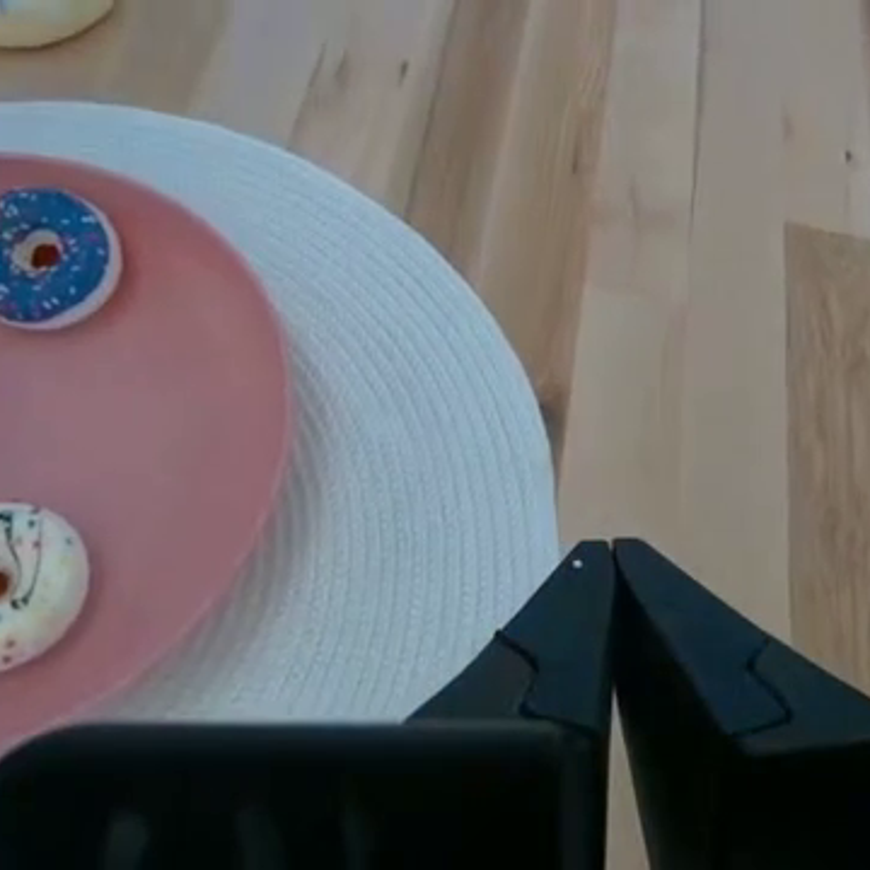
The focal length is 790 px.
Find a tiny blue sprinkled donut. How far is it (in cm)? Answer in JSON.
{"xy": [42, 242], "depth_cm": 26.2}
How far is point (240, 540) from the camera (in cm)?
22.4
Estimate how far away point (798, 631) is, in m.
0.274
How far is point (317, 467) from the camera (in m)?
0.266
